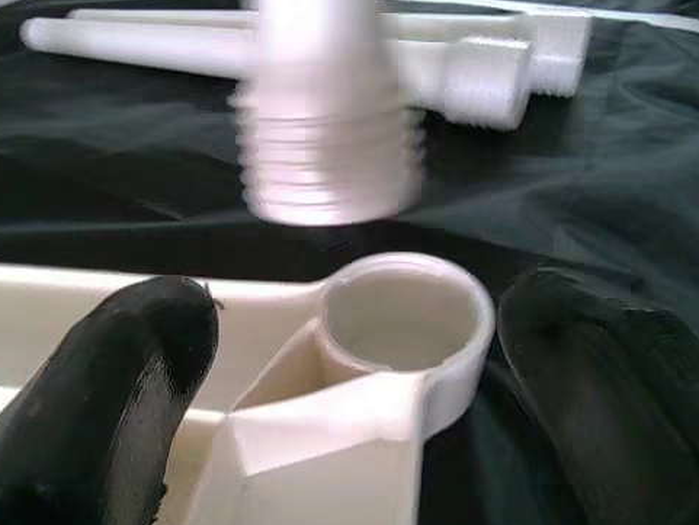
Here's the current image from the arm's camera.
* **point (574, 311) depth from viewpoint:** 0.081 meters.
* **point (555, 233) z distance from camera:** 0.247 meters.
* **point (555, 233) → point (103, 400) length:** 0.218 meters.
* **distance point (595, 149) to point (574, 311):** 0.251 meters.
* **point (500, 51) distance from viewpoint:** 0.323 meters.
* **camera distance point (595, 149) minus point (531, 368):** 0.211 meters.
